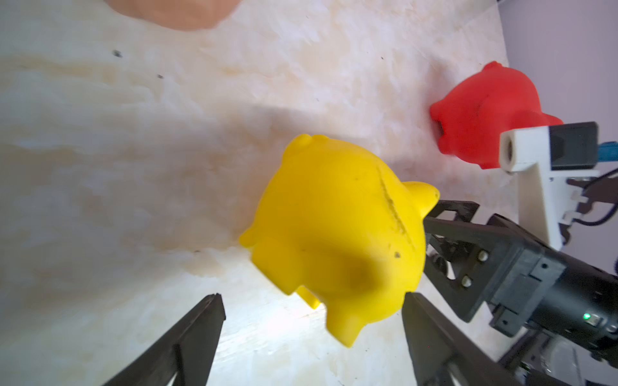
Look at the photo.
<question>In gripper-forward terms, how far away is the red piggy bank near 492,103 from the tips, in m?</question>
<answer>~0.203 m</answer>
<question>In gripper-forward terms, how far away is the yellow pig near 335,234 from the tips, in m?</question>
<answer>~0.020 m</answer>
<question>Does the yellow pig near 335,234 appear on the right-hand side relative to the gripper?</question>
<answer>Yes</answer>
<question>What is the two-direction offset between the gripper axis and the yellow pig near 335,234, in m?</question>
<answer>Right by 0.012 m, up by 0.022 m</answer>
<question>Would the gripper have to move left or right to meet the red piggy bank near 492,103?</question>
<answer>Right</answer>
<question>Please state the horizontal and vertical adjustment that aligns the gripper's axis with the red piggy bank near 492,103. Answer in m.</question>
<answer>Right by 0.212 m, up by 0.054 m</answer>
